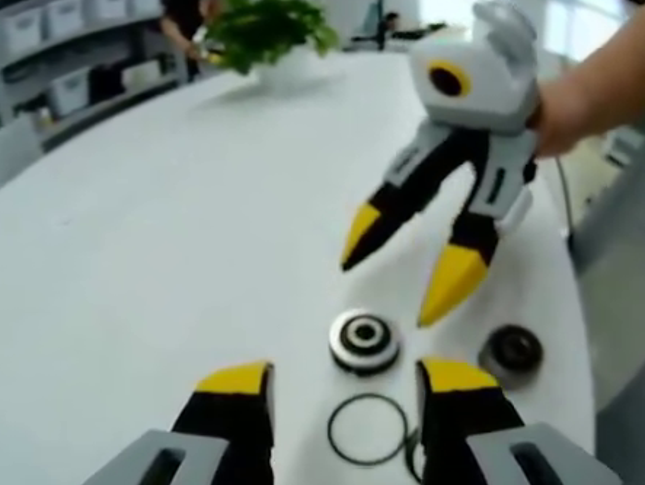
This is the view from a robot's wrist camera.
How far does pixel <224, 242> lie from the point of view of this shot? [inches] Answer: Pixel <224, 242> sits about 11.0 inches away.
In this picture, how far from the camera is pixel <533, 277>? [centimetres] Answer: Depth: 21.8 centimetres.
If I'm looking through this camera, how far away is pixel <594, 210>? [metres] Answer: About 0.219 metres.
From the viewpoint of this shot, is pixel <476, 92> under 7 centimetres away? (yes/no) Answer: No
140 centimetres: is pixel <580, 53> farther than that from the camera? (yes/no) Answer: Yes
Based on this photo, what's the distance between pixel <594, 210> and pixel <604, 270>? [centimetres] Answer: I'd say 6.2 centimetres.
